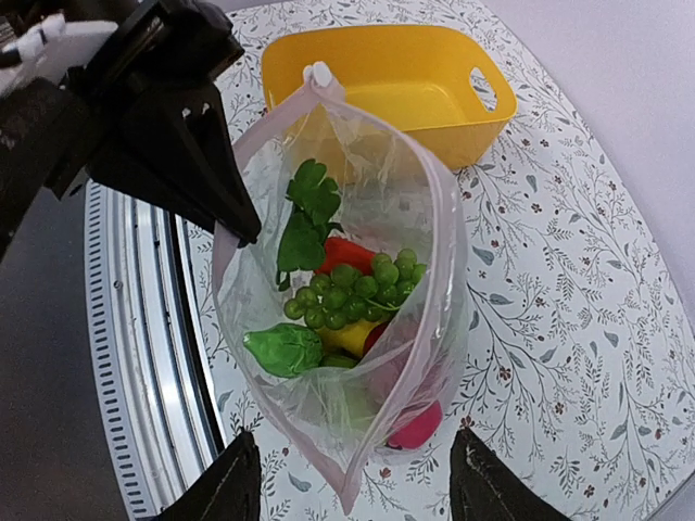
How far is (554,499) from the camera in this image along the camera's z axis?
0.331 meters

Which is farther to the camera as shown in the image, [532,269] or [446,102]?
[446,102]

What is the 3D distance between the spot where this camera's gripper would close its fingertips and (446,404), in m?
0.320

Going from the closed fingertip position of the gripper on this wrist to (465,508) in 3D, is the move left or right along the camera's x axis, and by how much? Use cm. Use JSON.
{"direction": "right", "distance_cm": 3.0}

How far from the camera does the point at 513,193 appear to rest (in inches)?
19.36

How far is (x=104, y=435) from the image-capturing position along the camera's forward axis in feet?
1.086

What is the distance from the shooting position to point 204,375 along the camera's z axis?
0.374m

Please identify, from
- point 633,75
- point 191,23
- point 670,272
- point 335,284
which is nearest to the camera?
point 191,23

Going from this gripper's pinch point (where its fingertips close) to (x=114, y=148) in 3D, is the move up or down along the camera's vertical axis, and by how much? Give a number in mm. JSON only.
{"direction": "up", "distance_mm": 95}

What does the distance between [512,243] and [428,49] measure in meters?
0.318

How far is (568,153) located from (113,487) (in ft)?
2.665

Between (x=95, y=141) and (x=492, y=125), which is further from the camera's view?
(x=492, y=125)

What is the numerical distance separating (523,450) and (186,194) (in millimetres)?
426

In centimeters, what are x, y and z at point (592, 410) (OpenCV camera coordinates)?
(31.1, 19.5, 37.5)

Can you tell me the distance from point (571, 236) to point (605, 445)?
0.977ft

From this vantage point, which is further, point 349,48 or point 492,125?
point 349,48

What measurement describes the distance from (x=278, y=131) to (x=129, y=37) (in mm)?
101

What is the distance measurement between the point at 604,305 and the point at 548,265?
0.107 meters

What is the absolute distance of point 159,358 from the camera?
374 mm

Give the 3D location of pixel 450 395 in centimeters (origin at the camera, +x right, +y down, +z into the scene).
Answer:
(11.2, 15.2, 37.9)

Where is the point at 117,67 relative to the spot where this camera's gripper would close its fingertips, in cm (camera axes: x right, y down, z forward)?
(-8.7, -12.2, 1.2)

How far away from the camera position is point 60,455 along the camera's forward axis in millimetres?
312

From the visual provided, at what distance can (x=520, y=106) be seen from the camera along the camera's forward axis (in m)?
0.570

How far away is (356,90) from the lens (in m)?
0.541

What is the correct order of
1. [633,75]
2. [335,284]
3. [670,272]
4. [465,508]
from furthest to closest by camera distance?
[670,272] → [633,75] → [335,284] → [465,508]

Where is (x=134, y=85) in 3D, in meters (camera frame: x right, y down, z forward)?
(-0.077, -0.062, 0.108)

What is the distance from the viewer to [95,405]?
0.343 meters
